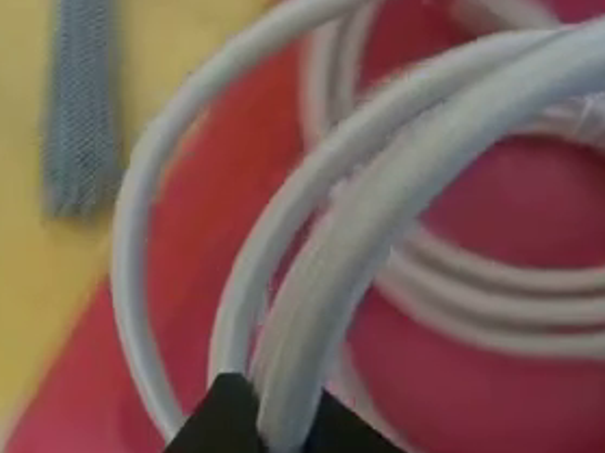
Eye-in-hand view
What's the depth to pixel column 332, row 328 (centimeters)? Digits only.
8.6
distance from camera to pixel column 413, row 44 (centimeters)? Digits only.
22.3
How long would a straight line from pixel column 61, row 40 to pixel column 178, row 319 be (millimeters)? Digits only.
99
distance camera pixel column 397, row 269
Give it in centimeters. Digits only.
20.3
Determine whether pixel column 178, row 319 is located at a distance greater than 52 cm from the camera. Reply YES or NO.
NO.
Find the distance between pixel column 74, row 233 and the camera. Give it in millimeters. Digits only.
220
